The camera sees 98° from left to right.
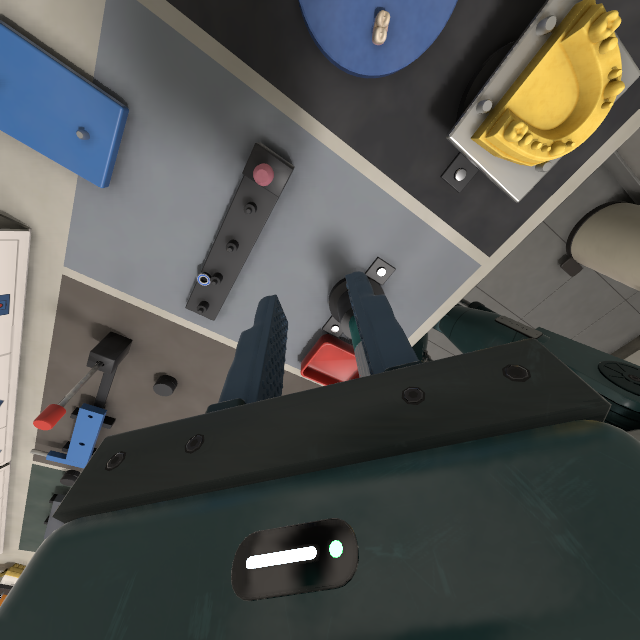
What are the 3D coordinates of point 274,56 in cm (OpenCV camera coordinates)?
(-3.1, -18.2, 19.1)

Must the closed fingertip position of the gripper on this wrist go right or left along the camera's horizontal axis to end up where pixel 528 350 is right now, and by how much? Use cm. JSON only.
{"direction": "right", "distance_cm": 4.7}

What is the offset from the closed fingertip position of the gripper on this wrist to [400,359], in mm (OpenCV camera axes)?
(27, 23, -68)

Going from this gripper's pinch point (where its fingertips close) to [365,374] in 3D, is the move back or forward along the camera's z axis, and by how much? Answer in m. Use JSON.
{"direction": "forward", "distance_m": 0.042}

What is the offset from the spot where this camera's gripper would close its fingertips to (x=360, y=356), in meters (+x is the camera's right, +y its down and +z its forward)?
(0.034, 0.039, 0.059)

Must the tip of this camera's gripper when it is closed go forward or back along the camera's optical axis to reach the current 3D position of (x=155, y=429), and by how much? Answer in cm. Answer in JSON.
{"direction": "back", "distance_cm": 8.1}

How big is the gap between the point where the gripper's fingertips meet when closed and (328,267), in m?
0.13

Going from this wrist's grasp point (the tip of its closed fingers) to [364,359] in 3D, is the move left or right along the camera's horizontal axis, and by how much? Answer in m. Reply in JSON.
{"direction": "right", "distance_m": 0.036}

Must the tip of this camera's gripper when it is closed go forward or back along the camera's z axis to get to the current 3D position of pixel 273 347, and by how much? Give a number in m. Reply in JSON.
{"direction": "back", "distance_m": 0.033}

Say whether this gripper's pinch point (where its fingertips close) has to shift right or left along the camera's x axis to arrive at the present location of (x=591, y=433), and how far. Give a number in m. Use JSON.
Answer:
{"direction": "right", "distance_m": 0.045}

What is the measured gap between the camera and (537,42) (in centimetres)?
16.5

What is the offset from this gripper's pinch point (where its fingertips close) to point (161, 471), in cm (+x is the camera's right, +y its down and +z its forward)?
(-3.2, 4.4, -9.2)

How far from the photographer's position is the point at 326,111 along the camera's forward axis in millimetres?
208

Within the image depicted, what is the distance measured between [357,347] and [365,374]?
3.2 centimetres

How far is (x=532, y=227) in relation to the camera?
0.26 m

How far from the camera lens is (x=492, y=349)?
62mm

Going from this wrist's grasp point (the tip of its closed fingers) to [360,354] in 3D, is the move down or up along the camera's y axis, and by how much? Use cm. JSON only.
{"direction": "down", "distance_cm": 3.8}

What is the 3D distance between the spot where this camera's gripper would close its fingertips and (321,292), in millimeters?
142
